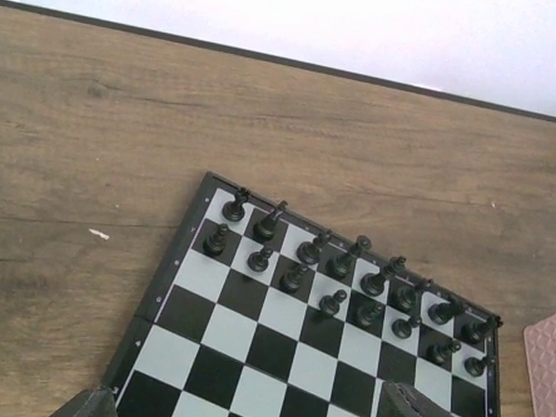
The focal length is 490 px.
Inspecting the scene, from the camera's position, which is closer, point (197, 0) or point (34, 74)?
point (34, 74)

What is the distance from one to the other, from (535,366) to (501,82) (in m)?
0.431

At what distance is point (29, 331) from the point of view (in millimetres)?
285

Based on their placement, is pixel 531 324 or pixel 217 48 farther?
pixel 217 48

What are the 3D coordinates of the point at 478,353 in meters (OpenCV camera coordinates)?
(0.162, 0.118, 0.401)

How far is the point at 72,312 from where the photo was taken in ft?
0.991

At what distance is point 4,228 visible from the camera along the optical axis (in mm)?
316

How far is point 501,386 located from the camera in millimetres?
412

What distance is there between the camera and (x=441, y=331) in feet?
1.305

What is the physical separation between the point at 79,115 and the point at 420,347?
0.329 meters

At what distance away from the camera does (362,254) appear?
0.412 metres

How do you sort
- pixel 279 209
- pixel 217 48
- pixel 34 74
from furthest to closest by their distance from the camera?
1. pixel 217 48
2. pixel 34 74
3. pixel 279 209

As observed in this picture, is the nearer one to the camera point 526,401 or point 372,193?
point 526,401

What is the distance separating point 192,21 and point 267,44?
0.303 ft

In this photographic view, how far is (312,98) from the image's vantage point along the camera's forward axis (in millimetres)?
540

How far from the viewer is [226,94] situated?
0.487 metres

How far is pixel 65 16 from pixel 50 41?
6.3 centimetres

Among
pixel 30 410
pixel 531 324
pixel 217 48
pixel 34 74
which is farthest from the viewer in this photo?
pixel 217 48

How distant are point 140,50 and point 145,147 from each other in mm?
124

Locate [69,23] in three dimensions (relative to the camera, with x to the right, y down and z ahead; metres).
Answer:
(-0.197, -0.175, 0.458)

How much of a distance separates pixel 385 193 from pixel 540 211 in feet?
0.729

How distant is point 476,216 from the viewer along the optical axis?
1.755 ft

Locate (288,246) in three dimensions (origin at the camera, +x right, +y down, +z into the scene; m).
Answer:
(0.008, 0.030, 0.385)
